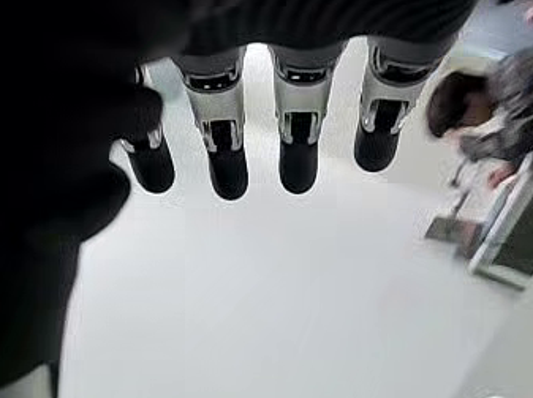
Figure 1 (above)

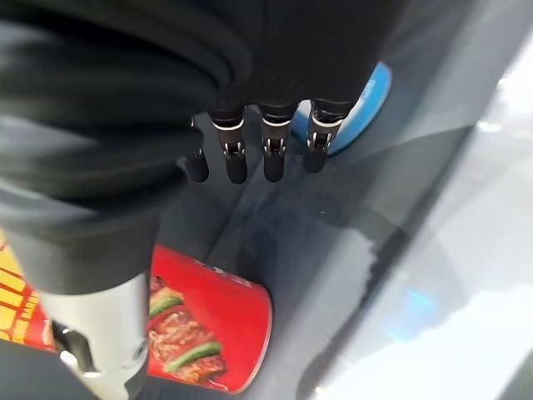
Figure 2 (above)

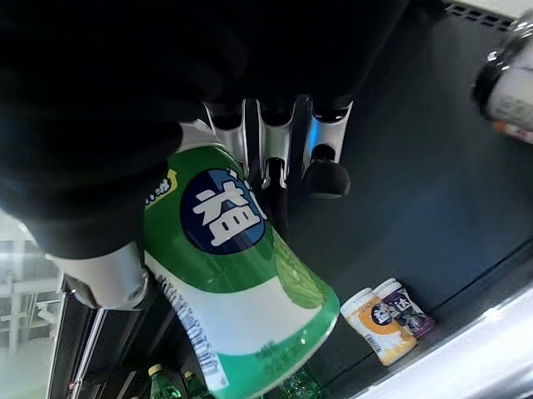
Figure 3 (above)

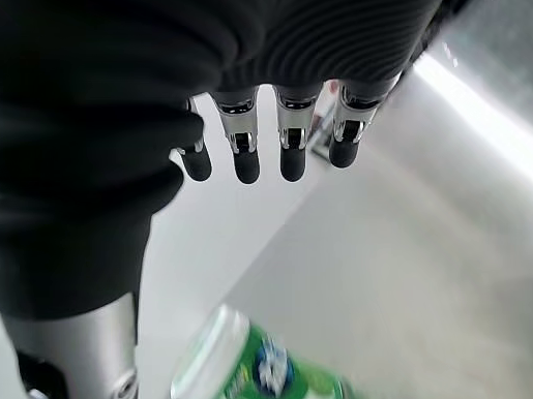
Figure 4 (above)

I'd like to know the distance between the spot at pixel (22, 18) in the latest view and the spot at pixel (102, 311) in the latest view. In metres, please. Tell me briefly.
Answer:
roughly 0.046 metres
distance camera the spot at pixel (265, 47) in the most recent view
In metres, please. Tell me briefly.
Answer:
I'd estimate 0.078 metres.
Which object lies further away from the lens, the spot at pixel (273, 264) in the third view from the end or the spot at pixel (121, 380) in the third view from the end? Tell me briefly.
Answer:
The spot at pixel (273, 264) in the third view from the end is further.
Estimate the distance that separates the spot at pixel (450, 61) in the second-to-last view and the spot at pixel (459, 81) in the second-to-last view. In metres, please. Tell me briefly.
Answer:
I get 0.032 metres.
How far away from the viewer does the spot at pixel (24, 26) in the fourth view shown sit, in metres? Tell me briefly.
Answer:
Roughly 0.039 metres.
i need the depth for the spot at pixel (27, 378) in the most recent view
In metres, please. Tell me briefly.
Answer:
Approximately 0.059 metres.
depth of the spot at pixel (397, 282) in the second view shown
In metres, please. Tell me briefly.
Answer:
It's 0.103 metres away.
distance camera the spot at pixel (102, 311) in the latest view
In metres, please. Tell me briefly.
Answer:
0.059 metres, roughly.
